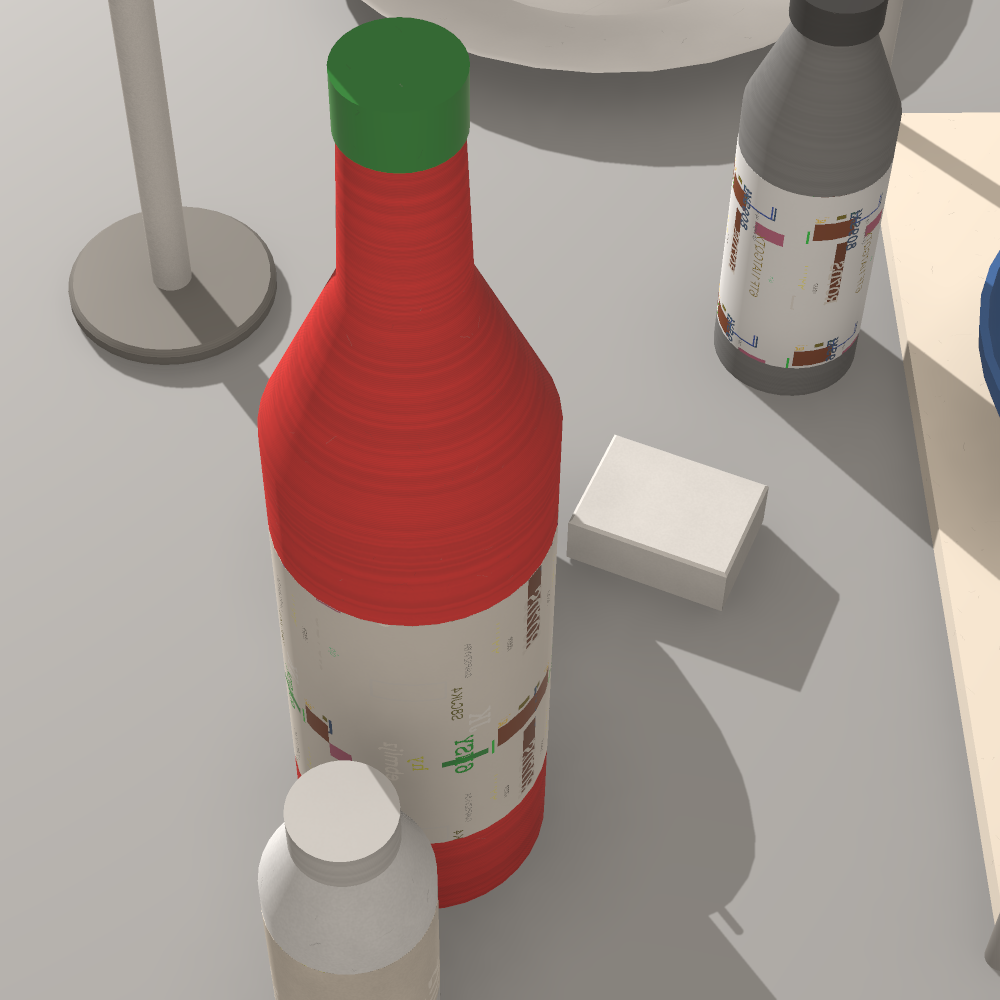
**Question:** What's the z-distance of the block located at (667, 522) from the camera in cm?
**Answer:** I'd say 76.0 cm.

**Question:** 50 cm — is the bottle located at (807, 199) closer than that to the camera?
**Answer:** no

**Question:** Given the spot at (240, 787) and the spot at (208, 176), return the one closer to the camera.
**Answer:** The spot at (240, 787) is nearer the lens.

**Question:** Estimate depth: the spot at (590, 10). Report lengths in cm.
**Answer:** I'd estimate 94.4 cm.

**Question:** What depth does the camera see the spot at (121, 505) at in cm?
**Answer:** About 78.8 cm.

